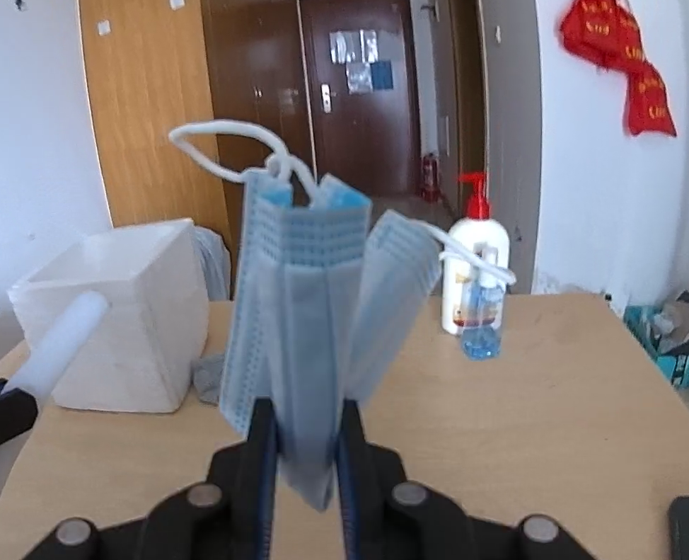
The distance from the camera to the spot at [660, 258] is 1.56 meters.
The spot at [652, 169] sits 1.41 meters from the camera.
As the crow flies, the spot at [364, 518] to the spot at [660, 258] is 2.07 meters.
